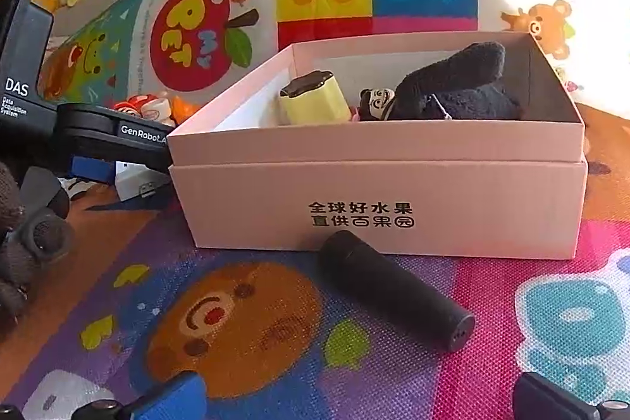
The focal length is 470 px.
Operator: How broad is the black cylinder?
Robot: 1 inch
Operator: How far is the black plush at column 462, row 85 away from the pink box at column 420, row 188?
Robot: 2 inches
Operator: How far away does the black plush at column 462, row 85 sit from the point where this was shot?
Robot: 7 inches
